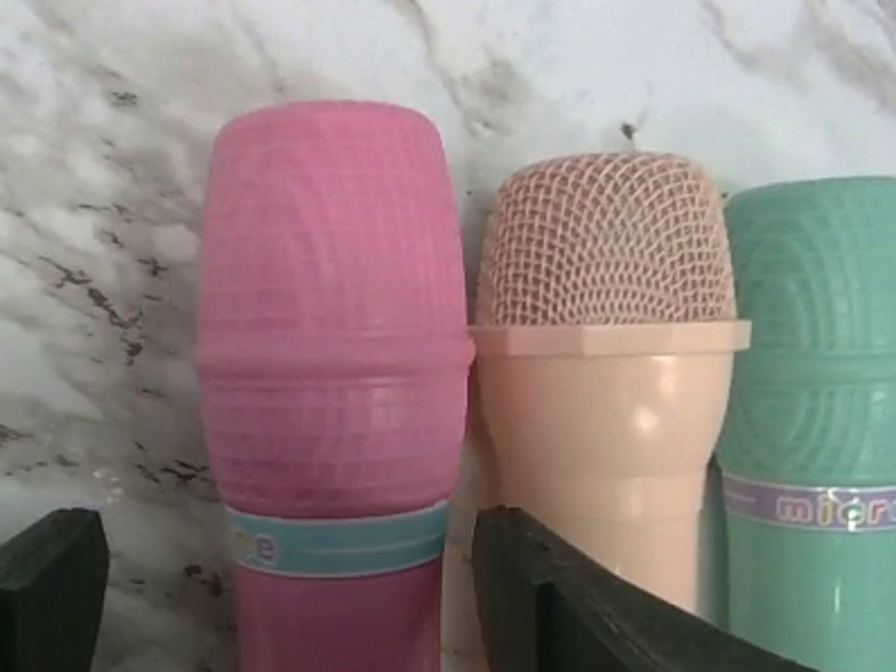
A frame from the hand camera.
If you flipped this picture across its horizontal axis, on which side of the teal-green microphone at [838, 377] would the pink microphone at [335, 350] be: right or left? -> left
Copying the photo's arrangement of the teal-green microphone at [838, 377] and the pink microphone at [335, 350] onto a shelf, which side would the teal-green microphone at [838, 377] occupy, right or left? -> right
